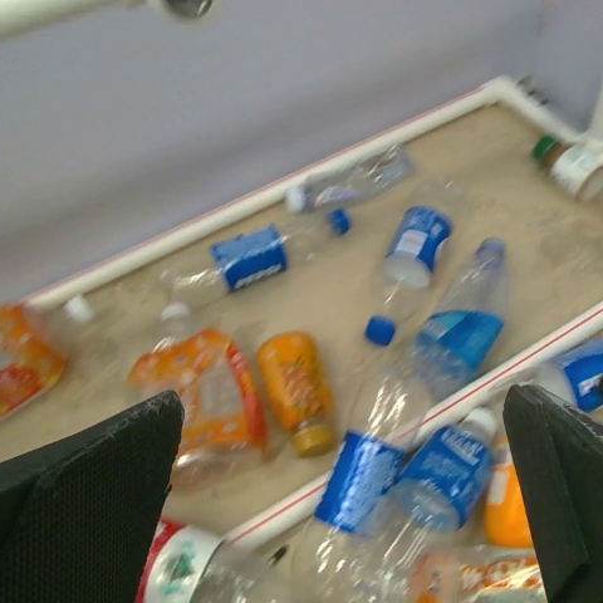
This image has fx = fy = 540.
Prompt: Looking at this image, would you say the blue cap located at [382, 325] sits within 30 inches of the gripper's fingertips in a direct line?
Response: Yes.

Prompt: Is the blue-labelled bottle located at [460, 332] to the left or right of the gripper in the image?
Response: Right.

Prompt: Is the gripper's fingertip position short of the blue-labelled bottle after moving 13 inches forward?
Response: No.

